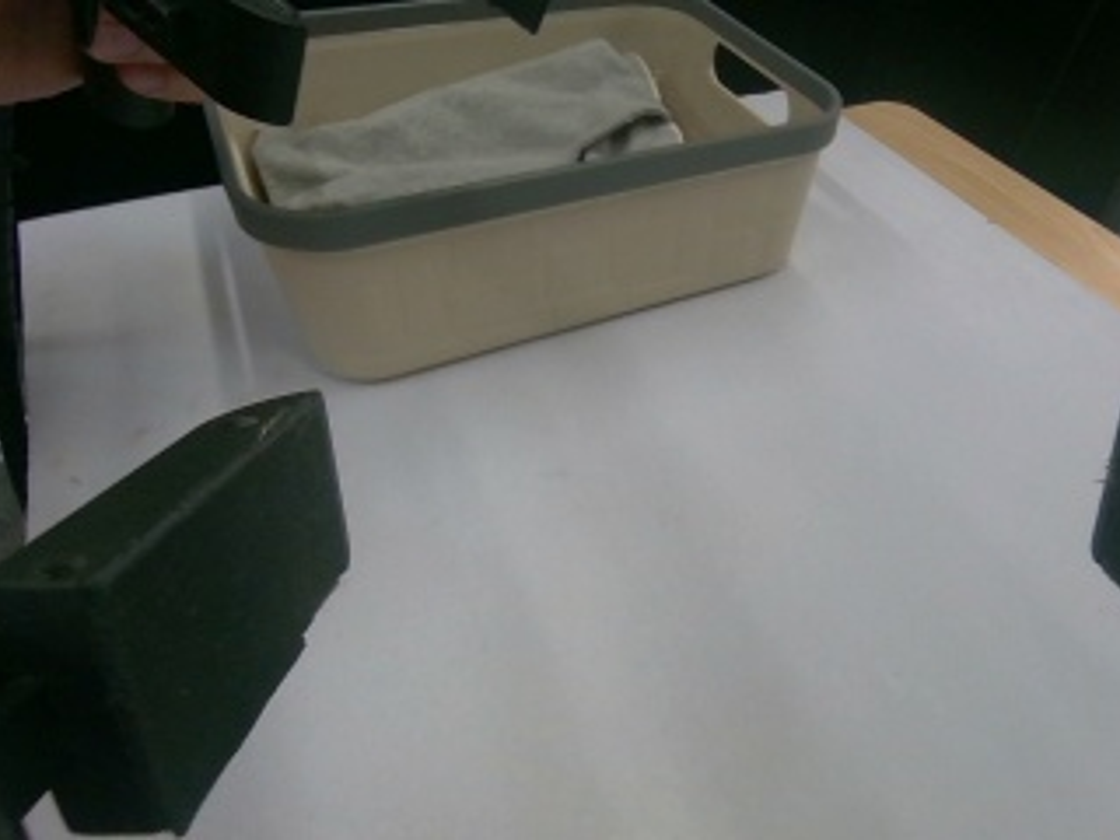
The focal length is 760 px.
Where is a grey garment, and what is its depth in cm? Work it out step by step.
Position in the image: (565, 110)
Edges: (259, 170), (653, 87)
Apparent size = sqrt((653 - 259)**2 + (170 - 87)**2) = 403 px
Physical size ~ 21.6 cm
Depth = focal length * physical size / apparent size = 760 * 21.6 / 403 = 40.7 cm
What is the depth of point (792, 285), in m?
0.41
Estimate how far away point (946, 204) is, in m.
0.48
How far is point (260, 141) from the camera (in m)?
0.39
